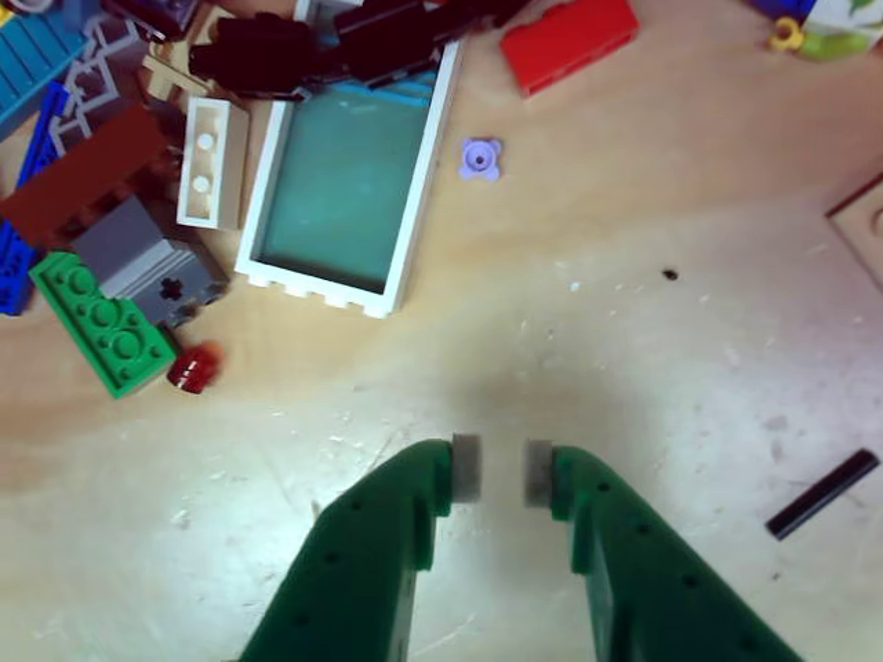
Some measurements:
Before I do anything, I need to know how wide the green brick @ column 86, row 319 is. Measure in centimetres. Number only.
2.5

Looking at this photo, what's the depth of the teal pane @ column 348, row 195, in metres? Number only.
0.163

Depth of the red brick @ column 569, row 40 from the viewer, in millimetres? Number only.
150

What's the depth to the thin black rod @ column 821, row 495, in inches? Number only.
5.9

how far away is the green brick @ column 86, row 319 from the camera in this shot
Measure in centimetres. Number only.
16.7

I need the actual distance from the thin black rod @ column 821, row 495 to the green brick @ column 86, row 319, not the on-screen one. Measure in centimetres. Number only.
25.2

